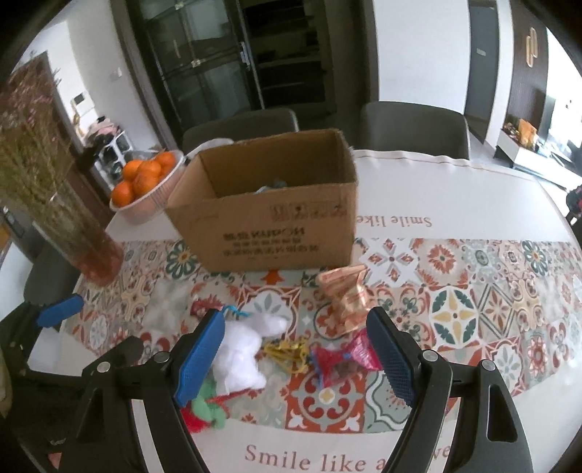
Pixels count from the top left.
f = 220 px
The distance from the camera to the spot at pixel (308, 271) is thirty-four centimetres.
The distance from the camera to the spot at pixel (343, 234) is twenty-seven centimetres.
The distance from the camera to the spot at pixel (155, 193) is forty-five centimetres.
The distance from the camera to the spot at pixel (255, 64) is one hundred two centimetres.
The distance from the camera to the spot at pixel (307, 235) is twenty-seven centimetres.
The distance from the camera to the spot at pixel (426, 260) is thirty-one centimetres.
